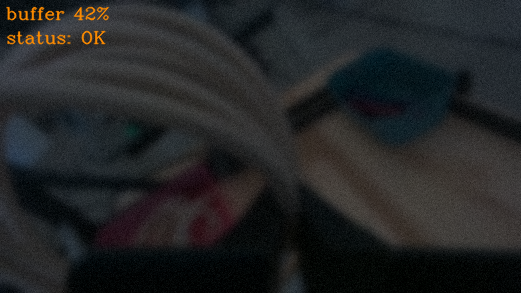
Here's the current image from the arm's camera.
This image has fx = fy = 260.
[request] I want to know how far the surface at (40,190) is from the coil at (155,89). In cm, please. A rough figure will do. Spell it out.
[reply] Fifty-five centimetres
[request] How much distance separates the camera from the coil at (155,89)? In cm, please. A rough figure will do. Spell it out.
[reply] Seven centimetres
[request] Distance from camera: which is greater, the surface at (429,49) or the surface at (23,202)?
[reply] The surface at (429,49)
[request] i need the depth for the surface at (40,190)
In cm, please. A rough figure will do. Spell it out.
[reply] Forty-seven centimetres
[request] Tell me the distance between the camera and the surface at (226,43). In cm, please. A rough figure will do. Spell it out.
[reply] Nine centimetres
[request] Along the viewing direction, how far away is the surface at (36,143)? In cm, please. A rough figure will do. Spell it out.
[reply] Three hundred thirty-five centimetres
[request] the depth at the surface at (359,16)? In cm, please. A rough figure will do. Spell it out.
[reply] Three hundred six centimetres
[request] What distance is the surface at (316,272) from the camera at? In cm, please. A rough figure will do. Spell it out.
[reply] Seven centimetres
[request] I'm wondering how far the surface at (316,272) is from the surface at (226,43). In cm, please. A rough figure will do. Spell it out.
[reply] Eight centimetres
